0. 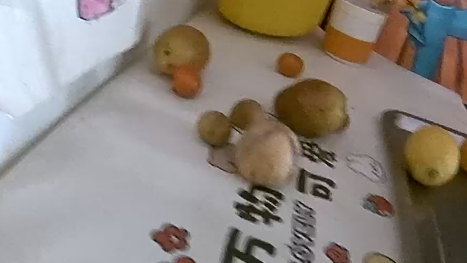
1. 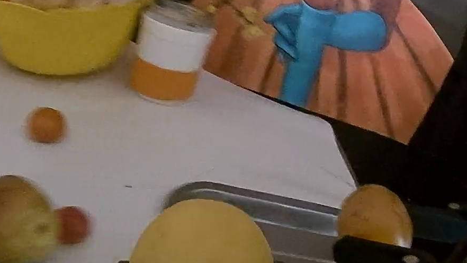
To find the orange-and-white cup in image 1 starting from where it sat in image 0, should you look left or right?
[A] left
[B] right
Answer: A
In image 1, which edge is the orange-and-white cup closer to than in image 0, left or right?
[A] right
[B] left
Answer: B
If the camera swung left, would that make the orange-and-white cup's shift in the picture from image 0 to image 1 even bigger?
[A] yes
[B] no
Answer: B
